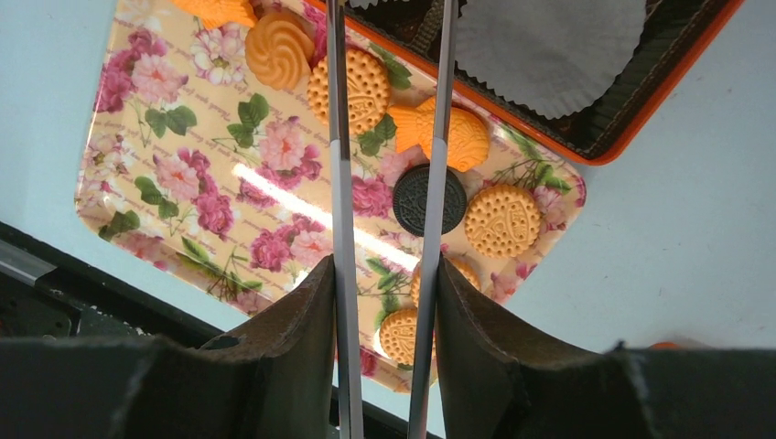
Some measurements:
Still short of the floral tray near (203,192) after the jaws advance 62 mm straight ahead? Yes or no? Yes
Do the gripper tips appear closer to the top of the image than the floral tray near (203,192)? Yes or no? No.
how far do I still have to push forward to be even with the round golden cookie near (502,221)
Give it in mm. The round golden cookie near (502,221) is 74 mm ahead.
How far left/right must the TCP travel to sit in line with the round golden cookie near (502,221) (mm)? That's 72 mm right.
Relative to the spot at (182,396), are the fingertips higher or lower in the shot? The fingertips are higher in the shot.
